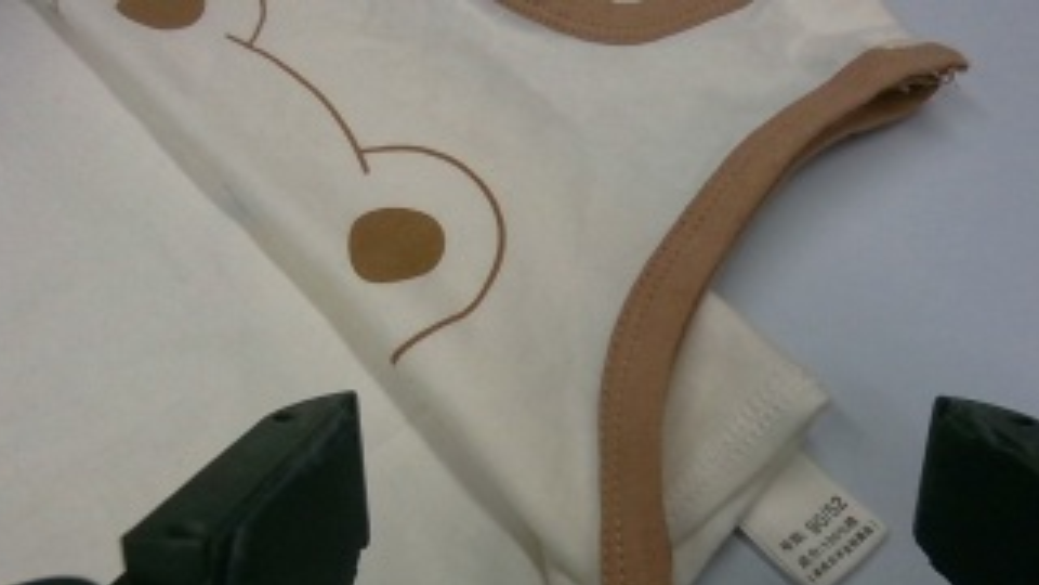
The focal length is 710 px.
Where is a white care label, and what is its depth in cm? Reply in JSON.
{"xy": [816, 541], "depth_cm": 13.0}
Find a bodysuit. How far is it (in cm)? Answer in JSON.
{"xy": [433, 245], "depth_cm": 16.3}
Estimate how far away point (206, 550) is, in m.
0.06
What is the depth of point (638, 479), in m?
0.13
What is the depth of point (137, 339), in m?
0.16
